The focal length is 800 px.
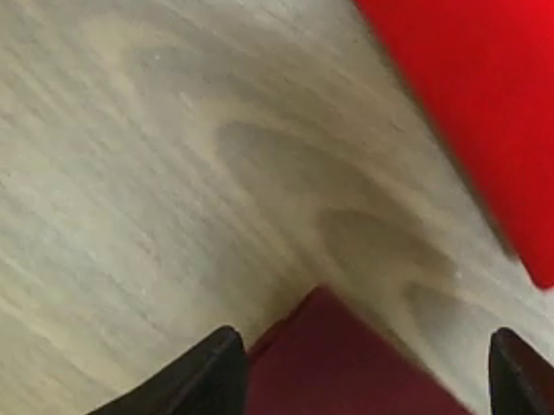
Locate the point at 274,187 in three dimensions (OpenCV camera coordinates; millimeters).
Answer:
(0, -4, 162)

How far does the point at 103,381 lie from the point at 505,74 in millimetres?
103

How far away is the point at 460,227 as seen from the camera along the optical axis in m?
0.161

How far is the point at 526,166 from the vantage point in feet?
0.464

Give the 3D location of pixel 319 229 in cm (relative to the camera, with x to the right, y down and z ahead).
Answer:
(0.9, 0.5, 16.3)

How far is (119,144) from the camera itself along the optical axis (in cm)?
16.2

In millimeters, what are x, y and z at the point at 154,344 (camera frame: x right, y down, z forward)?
(-25, 29, 170)

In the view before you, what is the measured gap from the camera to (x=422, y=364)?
16.7 cm

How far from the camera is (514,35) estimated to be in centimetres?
13.2

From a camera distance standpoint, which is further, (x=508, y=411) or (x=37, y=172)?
(x=37, y=172)

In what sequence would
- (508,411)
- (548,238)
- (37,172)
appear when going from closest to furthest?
(508,411) < (548,238) < (37,172)

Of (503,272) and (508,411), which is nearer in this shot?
(508,411)

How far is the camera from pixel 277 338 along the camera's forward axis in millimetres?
167

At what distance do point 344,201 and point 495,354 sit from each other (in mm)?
44

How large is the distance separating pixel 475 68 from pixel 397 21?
0.63 inches

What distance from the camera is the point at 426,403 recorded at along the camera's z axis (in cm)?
16.7

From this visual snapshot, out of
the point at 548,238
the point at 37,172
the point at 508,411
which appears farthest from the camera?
the point at 37,172

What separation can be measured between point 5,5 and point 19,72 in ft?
0.041

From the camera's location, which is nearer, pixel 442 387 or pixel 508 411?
pixel 508 411

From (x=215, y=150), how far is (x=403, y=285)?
47mm

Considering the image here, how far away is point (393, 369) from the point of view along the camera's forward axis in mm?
167

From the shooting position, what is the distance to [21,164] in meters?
0.165
